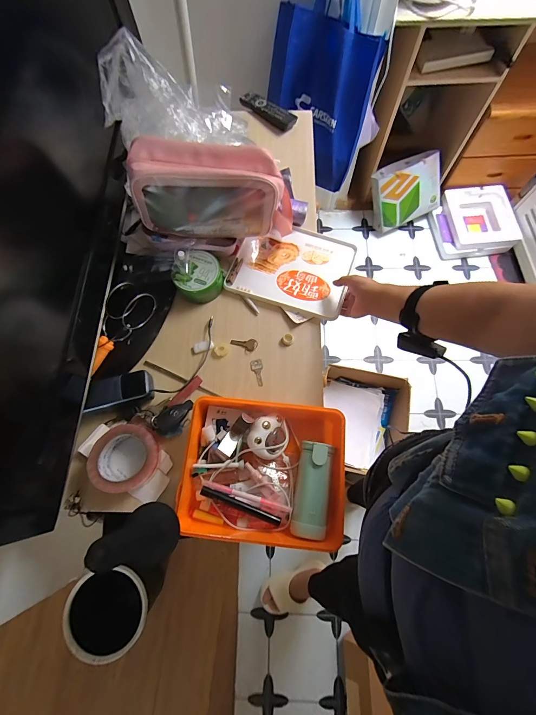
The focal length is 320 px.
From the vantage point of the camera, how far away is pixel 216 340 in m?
0.632

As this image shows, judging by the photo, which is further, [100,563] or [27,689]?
[27,689]

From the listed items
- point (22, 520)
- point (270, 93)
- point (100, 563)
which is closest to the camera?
point (100, 563)

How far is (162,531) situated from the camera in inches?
15.30

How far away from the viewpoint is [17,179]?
550 millimetres

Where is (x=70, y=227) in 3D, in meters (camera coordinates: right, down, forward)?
(-0.384, -0.253, 0.612)

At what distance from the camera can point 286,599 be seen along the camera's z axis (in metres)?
1.052

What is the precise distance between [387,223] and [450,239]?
292mm

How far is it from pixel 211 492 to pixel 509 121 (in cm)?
161.5

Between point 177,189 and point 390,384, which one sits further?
point 390,384

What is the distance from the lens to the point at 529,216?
1360 mm

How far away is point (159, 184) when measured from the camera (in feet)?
1.732

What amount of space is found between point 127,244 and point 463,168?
1468mm

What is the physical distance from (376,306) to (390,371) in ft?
2.935

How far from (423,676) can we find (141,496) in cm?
44.6

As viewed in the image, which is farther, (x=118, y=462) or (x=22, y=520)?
(x=118, y=462)

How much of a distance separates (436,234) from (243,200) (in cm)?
128.8

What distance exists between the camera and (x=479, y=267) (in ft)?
4.786

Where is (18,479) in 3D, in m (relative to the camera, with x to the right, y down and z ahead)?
(-0.375, 0.183, 0.474)

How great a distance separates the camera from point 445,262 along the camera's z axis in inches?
57.77

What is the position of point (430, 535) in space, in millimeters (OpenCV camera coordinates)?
(101, 111, 196)

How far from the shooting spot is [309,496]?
1.660ft

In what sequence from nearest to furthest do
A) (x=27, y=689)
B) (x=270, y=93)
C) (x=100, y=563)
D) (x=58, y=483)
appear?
(x=100, y=563) → (x=58, y=483) → (x=270, y=93) → (x=27, y=689)
